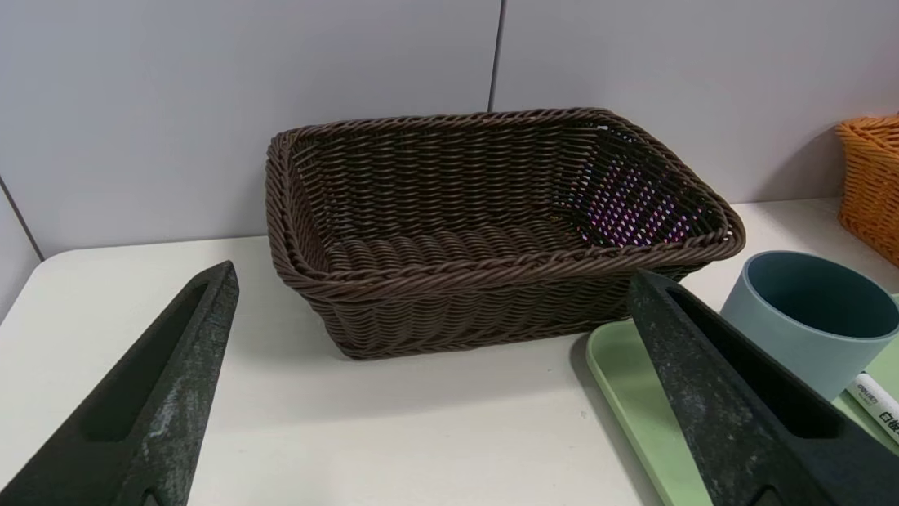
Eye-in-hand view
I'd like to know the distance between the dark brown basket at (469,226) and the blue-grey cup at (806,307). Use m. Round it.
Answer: roughly 0.25 m
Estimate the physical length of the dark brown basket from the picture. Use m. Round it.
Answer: Approximately 0.30 m.
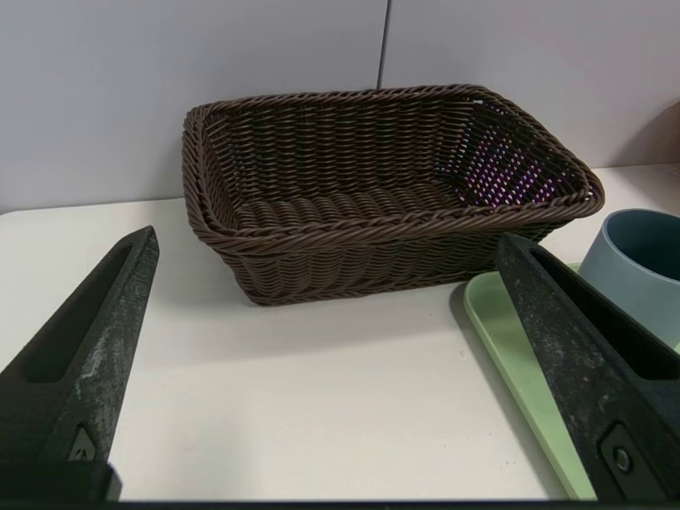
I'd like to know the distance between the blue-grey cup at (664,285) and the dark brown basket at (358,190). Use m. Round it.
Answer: roughly 0.28 m
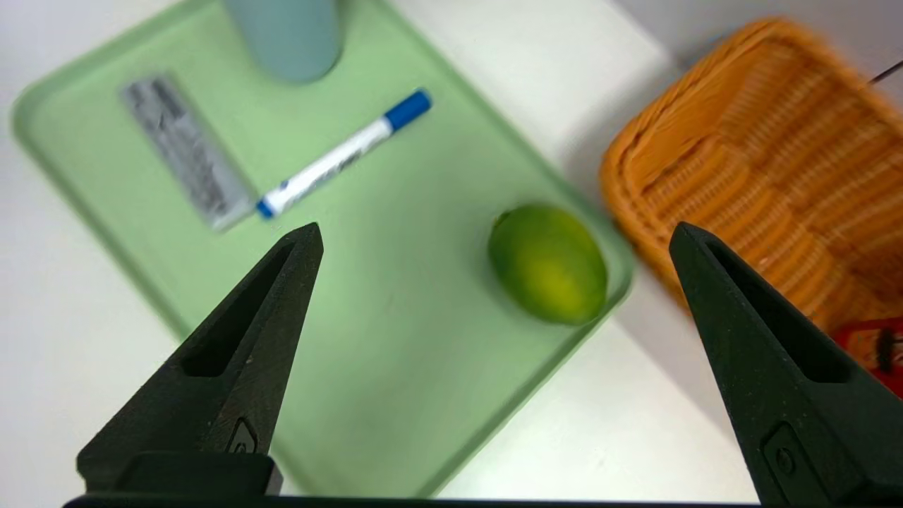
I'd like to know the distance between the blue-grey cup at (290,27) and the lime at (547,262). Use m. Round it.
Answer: roughly 0.21 m
